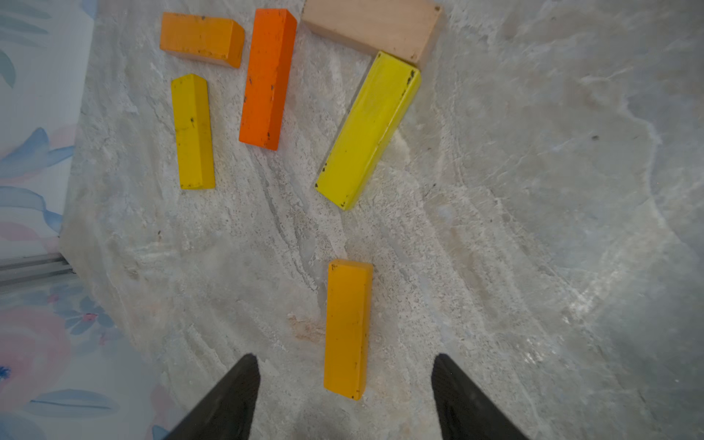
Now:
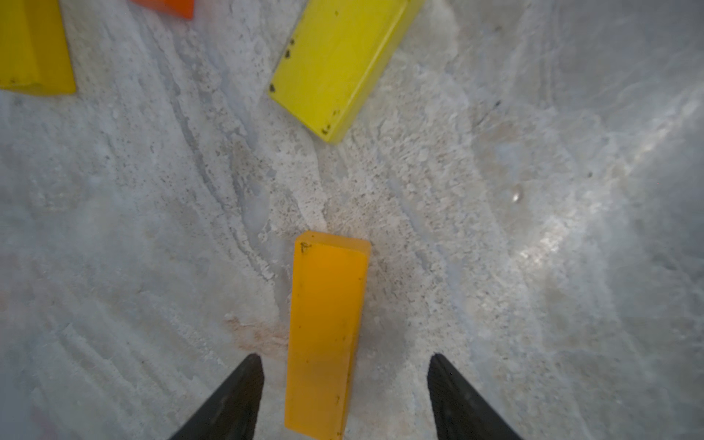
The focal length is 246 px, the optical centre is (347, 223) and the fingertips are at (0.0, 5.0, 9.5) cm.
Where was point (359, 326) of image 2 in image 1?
[369, 319]
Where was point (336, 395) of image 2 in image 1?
[354, 363]
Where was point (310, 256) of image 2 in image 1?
[337, 272]
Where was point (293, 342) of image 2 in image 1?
[328, 332]
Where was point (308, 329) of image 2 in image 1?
[337, 322]
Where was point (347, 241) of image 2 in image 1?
[359, 263]
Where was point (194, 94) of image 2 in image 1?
[276, 185]
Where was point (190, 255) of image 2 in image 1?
[269, 276]
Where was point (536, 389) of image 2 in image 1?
[486, 362]
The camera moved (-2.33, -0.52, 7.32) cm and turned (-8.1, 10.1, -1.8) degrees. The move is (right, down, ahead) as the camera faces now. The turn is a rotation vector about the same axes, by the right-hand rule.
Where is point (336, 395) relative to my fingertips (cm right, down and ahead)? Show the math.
Match in image 1: (354, 363)
Lens distortion: small
Corrected for the turn = (354, 363) rotated by (8.1, -10.1, 1.8) degrees = (308, 321)
Parallax in y = 321 - 395 = -74 px
Pixels from centre = 321 - 223 = 98 px
Depth = (focal length * move down - pixels from centre * move ahead) / parallax = (246 * (-0.52) - 98 * 7.32) / (-74) = (-127.92 - 717.36) / (-74) = -845.28 / (-74) = 11.4 cm
Right of the camera: about -0.5 cm
Down from the camera: about 7.4 cm
Offset = (right, down, depth) - fingertips = (-0.5, 7.4, 11.4) - (0.0, 5.0, 9.5) = (-0.5, 2.4, 1.9) cm
Between the fingers? no
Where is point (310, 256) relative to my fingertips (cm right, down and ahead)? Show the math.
Match in image 1: (337, 272)
Lens distortion: small, but non-square pixels can throw off triangulation
Depth: about 9.6 cm
Right of the camera = (x - centre x) * depth / focal length = (310 - 347) * 9.6 / 246 = -1.4 cm
Down from the camera = (y - centre y) * depth / focal length = (256 - 223) * 9.6 / 246 = 1.3 cm
Offset = (right, down, depth) - fingertips = (-1.4, 1.3, 9.6) - (0.0, 5.0, 9.5) = (-1.4, -3.7, 0.1) cm
Between the fingers? no
